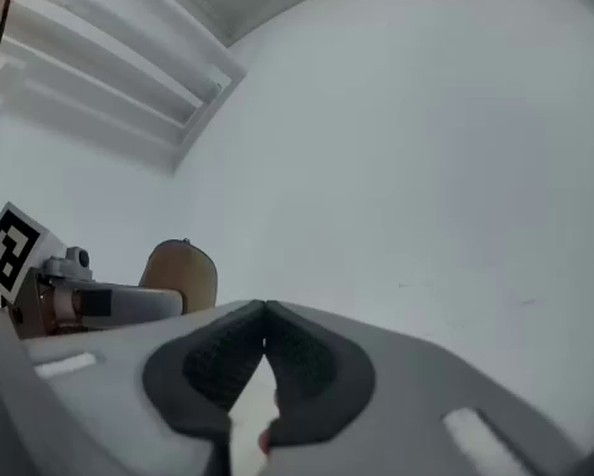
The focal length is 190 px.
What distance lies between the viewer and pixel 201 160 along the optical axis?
78.0 centimetres

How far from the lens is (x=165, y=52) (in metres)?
0.481

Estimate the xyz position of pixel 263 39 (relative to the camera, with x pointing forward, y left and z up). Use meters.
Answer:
(0.707, 0.144, 1.101)

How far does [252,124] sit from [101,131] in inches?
30.57

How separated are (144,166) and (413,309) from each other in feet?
4.012

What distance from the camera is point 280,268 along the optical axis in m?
0.535

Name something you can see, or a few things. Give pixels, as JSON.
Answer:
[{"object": "case", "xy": [179, 272]}]

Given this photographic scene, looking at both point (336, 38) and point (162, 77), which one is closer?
point (336, 38)

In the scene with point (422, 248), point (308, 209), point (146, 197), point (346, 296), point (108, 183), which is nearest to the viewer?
point (422, 248)

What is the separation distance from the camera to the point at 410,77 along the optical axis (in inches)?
15.57

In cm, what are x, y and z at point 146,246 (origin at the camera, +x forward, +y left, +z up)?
(78.0, 74.6, -6.7)

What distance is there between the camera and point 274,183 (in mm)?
573

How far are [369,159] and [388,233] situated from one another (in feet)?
0.625

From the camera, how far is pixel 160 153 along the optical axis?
0.826 m

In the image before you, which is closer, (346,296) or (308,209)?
(346,296)

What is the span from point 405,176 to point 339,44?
58.7cm

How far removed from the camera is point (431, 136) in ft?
1.255

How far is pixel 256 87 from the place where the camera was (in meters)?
0.671
